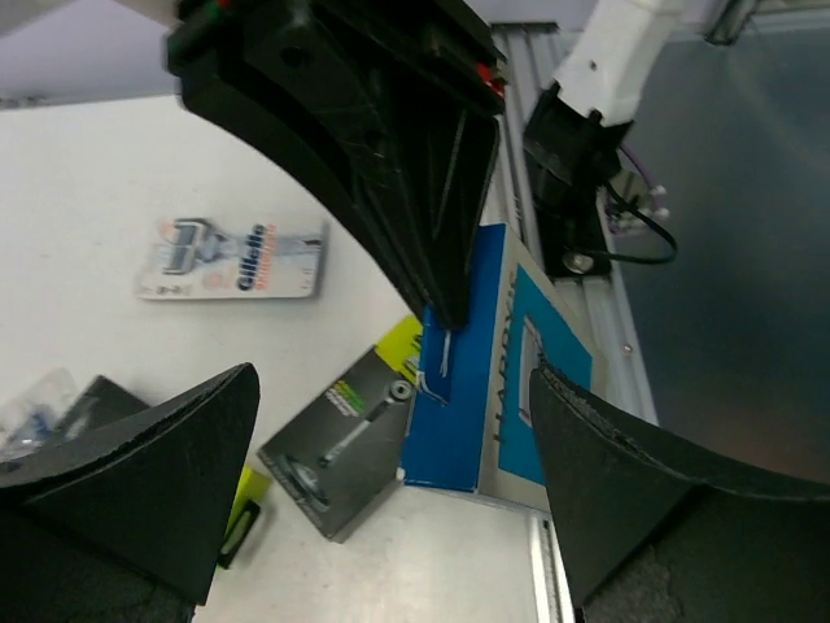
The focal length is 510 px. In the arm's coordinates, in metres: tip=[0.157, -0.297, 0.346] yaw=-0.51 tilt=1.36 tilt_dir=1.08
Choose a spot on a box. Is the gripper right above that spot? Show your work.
Box: at (468, 447)
Going straight down, the gripper lands at: (412, 426)
Offset right in the picture ≈ 0.021 m
Offset up in the picture ≈ -0.010 m
Picture right, in the arm's axes = (cos(yaw), sin(yaw)) = (cos(-0.51), sin(-0.51)) = (0.873, -0.488)
Picture up, in the arm's axes = (-sin(yaw), cos(yaw)) = (0.488, 0.873)
Move = offset right × picture right + offset up × picture up = 0.021 × (0.873, -0.488) + (-0.010) × (0.488, 0.873) = (0.013, -0.019) m
Target = tip + move = (0.157, -0.297) + (0.013, -0.019) = (0.170, -0.316) m
Length of the move = √(0.013² + (-0.019)²) = 0.023 m
Lined up (within 0.02 m)? 0.023 ≥ 0.02, so no
